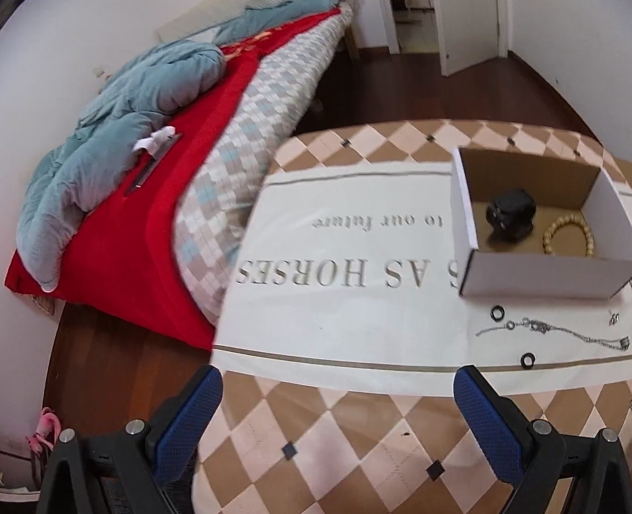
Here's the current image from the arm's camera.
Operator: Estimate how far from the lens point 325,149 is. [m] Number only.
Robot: 0.401
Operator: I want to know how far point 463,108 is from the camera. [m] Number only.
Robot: 1.115
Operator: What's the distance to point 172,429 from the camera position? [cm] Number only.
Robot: 6.4
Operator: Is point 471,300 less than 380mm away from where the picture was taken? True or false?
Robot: True
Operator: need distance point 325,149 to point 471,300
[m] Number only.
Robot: 0.296
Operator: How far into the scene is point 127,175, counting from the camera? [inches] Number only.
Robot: 20.1
